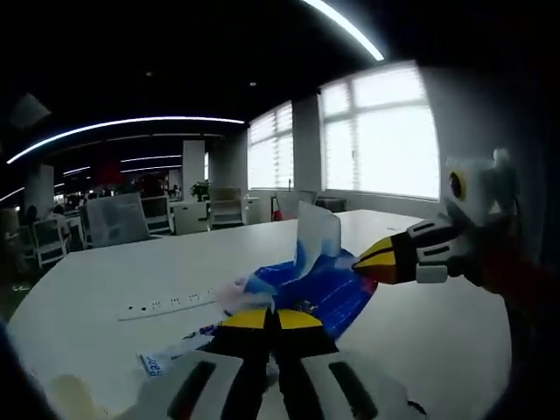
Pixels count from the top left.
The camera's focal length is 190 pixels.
The distance between the lens and the spot at 136,167 is 428.4 centimetres.
Measured from the camera, the farther of the spot at 379,115 and the spot at 294,287 is the spot at 379,115.
Of the spot at 279,247 and the spot at 368,332, the lower depth value goes to the spot at 368,332.
